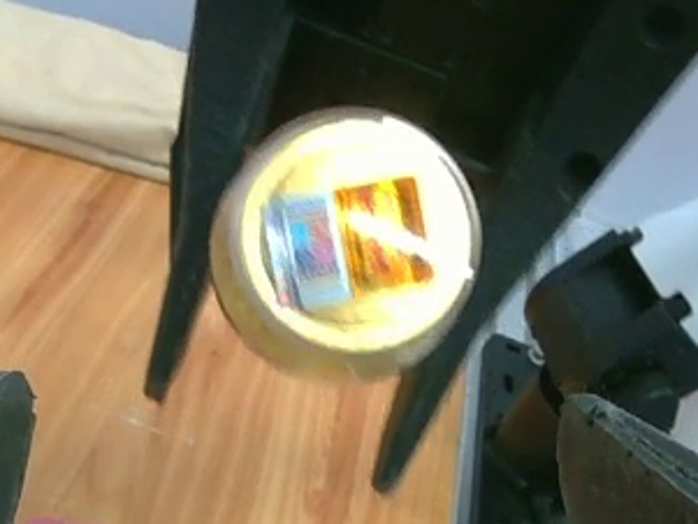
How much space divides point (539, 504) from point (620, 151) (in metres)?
0.358

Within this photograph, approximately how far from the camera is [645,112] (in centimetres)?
17.9

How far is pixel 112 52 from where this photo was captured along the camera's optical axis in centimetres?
65.1

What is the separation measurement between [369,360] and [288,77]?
94 mm

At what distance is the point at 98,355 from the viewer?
47.5 cm

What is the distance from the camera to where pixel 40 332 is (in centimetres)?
47.1

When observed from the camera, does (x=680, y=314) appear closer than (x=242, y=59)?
No

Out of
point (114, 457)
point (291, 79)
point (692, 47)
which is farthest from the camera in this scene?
point (114, 457)

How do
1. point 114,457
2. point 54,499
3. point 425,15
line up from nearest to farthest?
point 425,15 < point 54,499 < point 114,457

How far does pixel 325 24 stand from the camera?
0.205 meters

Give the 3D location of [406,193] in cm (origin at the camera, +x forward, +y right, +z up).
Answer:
(14.5, 0.9, 1.1)

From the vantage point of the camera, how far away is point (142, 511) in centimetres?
41.7

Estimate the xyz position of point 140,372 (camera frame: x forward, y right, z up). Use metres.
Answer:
(0.478, -0.112, -0.059)

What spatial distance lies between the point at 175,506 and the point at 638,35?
330 millimetres

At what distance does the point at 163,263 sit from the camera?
548mm

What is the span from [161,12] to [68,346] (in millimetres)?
369

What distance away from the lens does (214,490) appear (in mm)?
441

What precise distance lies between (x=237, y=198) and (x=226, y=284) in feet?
0.046

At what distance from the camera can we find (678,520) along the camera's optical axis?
0.102 meters

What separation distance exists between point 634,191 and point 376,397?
357 mm

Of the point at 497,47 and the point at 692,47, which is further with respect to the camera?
the point at 497,47

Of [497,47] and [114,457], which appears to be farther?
[114,457]

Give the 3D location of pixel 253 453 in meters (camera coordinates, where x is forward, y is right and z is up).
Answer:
(0.467, -0.050, -0.100)
